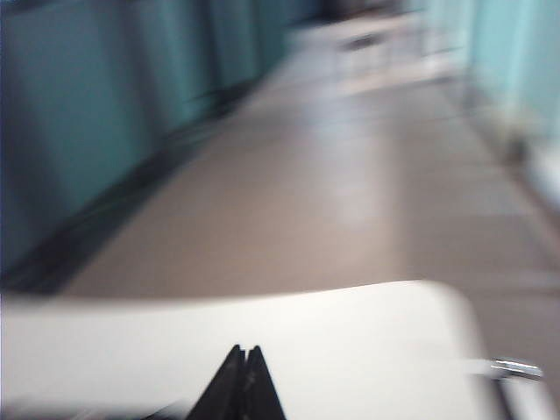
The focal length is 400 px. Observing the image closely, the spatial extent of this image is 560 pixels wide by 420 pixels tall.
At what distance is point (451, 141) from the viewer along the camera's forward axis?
8.208 ft

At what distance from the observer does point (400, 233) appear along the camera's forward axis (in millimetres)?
1752

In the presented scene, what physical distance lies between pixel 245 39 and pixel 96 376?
3560 millimetres

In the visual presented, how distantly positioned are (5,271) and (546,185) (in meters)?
2.402

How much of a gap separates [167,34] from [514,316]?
2.390 metres

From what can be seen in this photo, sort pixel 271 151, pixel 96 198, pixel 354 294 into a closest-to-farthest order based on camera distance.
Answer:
pixel 354 294, pixel 96 198, pixel 271 151

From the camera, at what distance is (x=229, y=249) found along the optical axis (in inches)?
72.52

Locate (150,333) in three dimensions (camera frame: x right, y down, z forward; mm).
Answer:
(-151, 144, 469)

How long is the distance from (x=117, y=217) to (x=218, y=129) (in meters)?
1.444

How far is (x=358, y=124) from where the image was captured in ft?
9.882

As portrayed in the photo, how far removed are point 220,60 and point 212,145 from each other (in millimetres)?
693

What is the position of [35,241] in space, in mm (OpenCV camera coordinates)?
(-1089, 141, 1801)

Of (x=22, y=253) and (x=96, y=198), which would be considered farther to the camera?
(x=96, y=198)

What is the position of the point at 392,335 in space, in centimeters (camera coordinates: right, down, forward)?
(11.3, 12.6, 40.1)

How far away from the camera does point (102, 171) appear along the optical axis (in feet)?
6.972

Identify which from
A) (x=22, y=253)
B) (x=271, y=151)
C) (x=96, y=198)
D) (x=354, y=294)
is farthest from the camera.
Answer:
(x=271, y=151)

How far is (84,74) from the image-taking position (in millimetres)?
1943

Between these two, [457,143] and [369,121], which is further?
[369,121]

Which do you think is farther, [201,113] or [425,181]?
[201,113]

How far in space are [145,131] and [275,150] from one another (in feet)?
2.931

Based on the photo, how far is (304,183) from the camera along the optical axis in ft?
7.626

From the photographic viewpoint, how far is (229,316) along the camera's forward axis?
46.8cm

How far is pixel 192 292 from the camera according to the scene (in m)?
1.610
